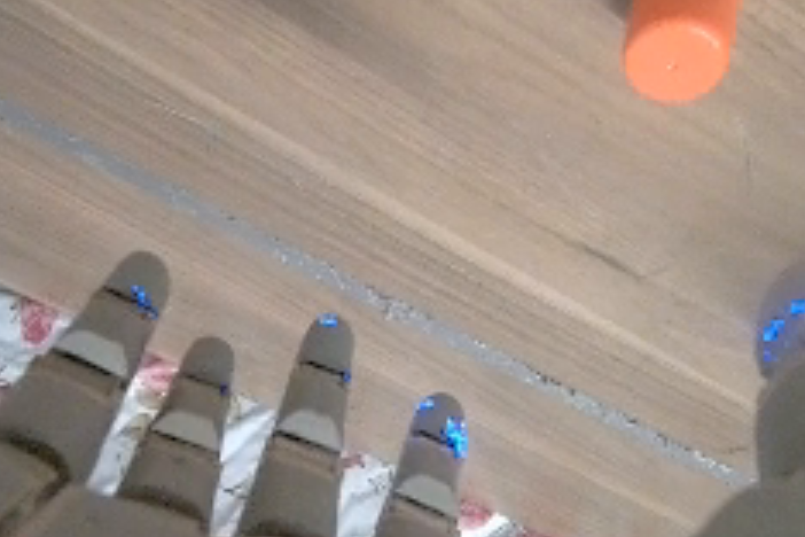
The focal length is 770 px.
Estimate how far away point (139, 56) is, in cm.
29.8
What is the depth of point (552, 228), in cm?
31.0
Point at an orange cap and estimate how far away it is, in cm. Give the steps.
Pixel: (682, 25)
Edge pixels: (630, 15), (735, 33)
Span in the image = √((735 - 630)² + (33 - 15)²) = 107 px
Actual span ≈ 2.5 cm
Distance from the camera = focal length × actual span / span in the image = 770 × 2.5 / 107 = 18.0 cm
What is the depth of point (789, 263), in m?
0.285
